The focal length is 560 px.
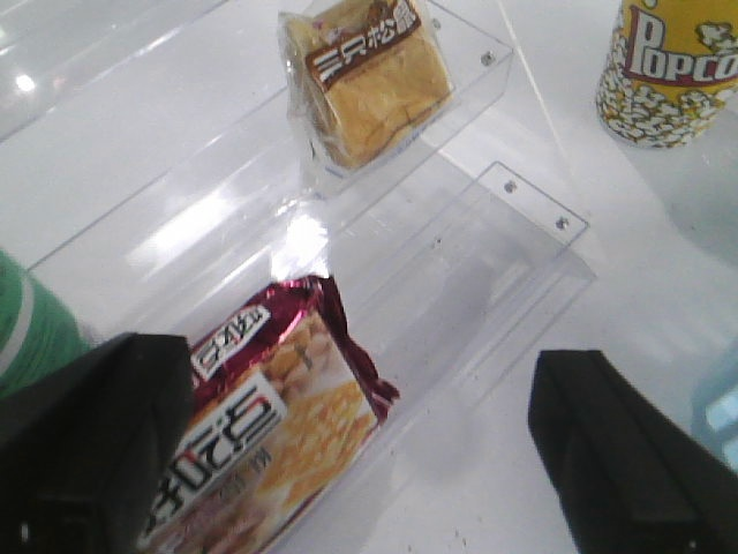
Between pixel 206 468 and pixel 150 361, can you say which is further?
pixel 206 468

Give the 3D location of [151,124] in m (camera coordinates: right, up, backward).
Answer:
(-0.188, 0.110, -0.490)

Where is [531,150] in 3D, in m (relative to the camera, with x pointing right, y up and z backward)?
(0.127, 0.080, -0.449)

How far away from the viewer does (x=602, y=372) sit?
99mm

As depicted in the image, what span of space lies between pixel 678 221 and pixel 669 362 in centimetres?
11.0

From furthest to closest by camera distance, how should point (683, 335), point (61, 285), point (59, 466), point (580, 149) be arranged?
point (580, 149), point (61, 285), point (683, 335), point (59, 466)

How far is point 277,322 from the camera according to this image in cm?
24.9

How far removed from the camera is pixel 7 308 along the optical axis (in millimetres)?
191

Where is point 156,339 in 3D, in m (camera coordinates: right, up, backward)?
(-0.039, -0.016, -0.103)

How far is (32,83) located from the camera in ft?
1.720

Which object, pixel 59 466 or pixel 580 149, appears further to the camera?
pixel 580 149

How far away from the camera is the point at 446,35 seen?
524mm

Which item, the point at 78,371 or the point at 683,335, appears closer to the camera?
the point at 78,371

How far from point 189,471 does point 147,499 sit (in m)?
0.169

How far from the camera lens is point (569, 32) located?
1.684ft

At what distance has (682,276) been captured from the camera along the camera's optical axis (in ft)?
1.263

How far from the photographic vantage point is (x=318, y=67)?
276 millimetres

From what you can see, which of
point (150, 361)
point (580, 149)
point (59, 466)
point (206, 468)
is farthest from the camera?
point (580, 149)

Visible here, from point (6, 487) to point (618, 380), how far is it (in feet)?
0.295

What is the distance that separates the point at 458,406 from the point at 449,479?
4.3 cm

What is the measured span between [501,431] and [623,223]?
178 mm

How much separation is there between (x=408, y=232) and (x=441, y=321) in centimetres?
7.4

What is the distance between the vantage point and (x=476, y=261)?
0.402 meters
